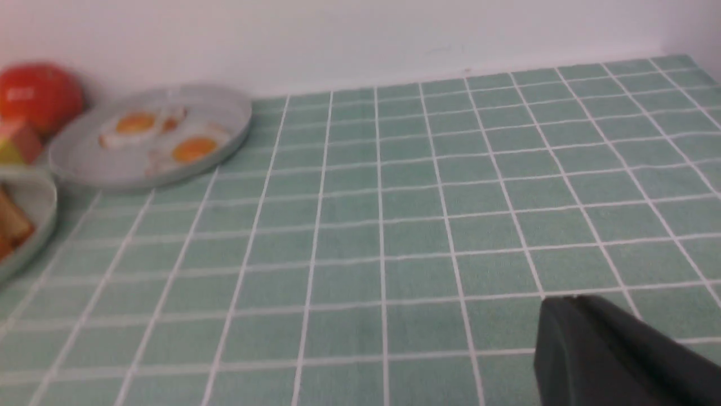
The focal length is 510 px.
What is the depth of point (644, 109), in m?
0.472
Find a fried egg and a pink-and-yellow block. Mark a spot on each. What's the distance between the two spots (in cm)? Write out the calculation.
Fried egg: at (133, 127), depth ≈ 52.5 cm
Pink-and-yellow block: at (21, 147), depth ≈ 49.2 cm
Difference in the image plane ≈ 9.6 cm
Depth difference = 52.5 − 49.2 = 3.3 cm
Distance = √(difference in the image plane² + depth difference²) = √(9.6² + 3.3²) = 10.2 cm
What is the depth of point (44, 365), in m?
0.304
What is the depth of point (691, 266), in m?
0.319
